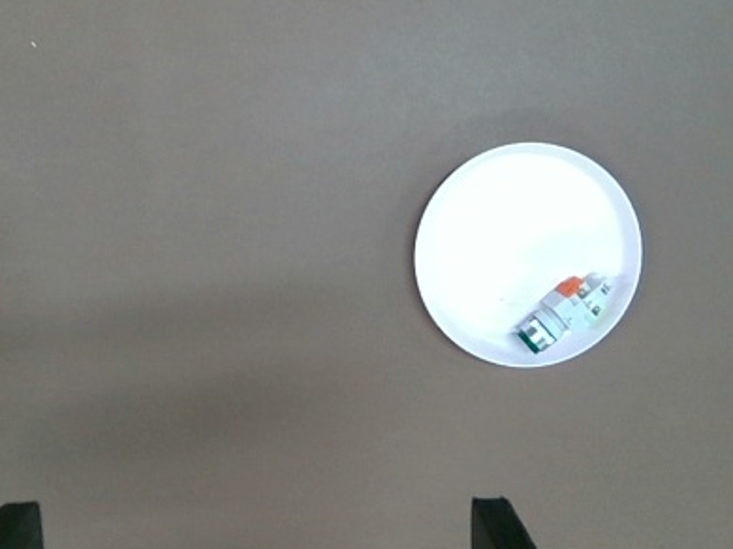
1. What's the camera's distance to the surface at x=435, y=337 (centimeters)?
62.8 centimeters.
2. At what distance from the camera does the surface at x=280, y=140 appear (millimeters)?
600 millimeters.
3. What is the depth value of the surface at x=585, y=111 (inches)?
24.0 inches.
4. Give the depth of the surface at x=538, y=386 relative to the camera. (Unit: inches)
25.1 inches.
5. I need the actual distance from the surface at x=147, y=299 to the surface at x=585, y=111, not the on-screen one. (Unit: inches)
15.7 inches.
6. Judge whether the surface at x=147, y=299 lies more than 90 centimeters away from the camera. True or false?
False.
